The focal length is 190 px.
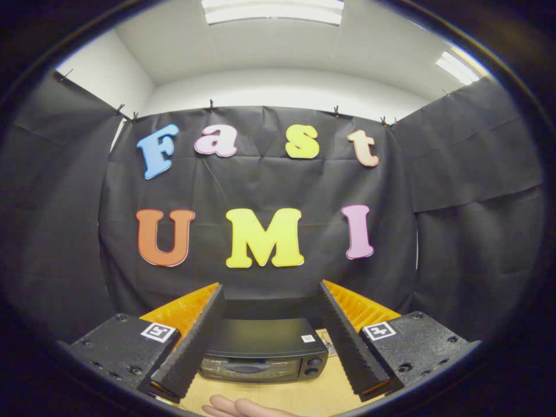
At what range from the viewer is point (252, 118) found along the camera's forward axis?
957 mm

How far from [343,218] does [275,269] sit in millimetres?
393

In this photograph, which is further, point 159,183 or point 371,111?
point 371,111

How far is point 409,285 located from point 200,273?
1.056m

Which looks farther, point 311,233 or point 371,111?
point 371,111

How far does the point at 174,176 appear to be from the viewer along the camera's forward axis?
79.1 cm

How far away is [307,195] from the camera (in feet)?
2.804

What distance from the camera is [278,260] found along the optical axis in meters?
0.728

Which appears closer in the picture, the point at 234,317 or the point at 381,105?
the point at 234,317

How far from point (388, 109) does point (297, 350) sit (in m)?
1.926

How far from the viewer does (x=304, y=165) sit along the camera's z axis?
35.04 inches

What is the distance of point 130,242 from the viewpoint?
65.5 centimetres

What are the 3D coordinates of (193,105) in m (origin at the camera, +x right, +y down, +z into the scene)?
(-0.592, -0.865, 1.074)

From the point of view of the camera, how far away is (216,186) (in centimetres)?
80.7

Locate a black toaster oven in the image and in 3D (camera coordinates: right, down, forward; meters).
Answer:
[262,349], at (-0.031, 0.357, 0.306)

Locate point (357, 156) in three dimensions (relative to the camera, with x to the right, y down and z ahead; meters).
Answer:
(0.441, -0.334, 0.949)

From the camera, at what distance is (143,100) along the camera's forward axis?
1.063 m

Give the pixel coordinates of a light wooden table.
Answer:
(327, 388)

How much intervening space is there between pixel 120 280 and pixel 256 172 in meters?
0.891
